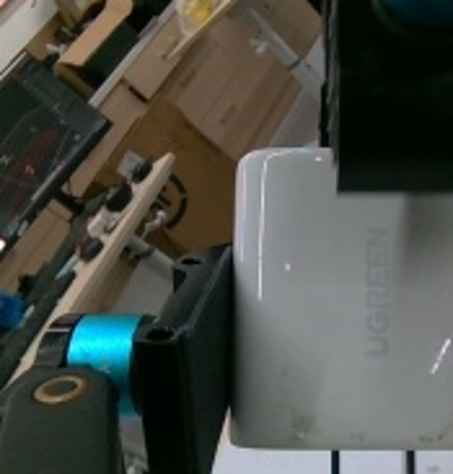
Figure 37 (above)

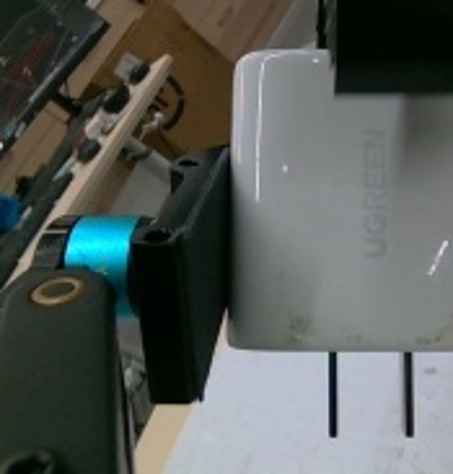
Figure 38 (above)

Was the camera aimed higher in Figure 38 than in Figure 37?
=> no
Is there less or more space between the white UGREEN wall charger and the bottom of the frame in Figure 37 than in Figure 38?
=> less
